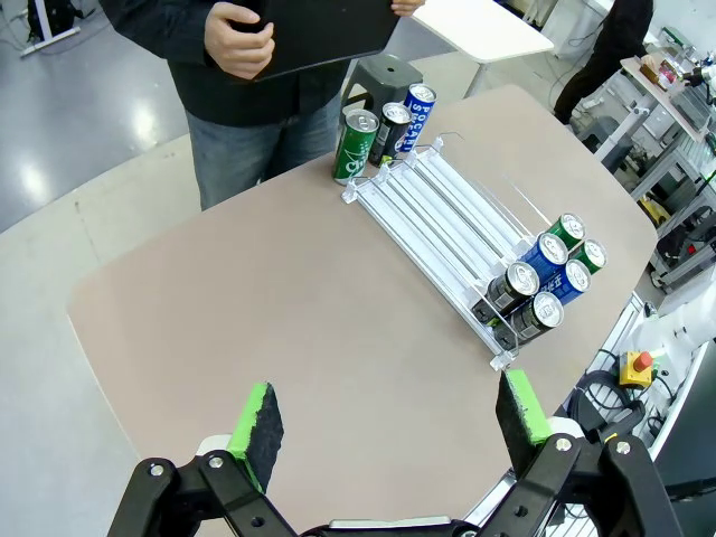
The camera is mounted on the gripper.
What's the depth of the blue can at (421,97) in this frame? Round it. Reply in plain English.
The estimated depth of the blue can at (421,97) from the camera is 65 centimetres.

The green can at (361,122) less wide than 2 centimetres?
No

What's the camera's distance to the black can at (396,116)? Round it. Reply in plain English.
The estimated depth of the black can at (396,116) from the camera is 64 centimetres.

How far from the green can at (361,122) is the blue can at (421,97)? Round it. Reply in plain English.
A string stretched from the blue can at (421,97) to the green can at (361,122) would measure 14 centimetres.

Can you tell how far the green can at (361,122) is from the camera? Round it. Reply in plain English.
The z-distance from the camera to the green can at (361,122) is 59 centimetres.

